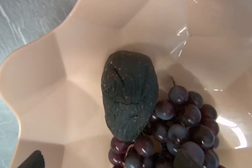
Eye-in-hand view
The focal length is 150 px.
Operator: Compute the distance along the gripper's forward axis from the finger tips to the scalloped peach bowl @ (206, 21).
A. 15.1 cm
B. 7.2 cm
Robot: B
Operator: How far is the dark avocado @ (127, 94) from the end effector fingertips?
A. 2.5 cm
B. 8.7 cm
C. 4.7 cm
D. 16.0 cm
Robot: C
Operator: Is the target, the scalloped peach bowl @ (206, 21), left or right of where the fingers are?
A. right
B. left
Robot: A
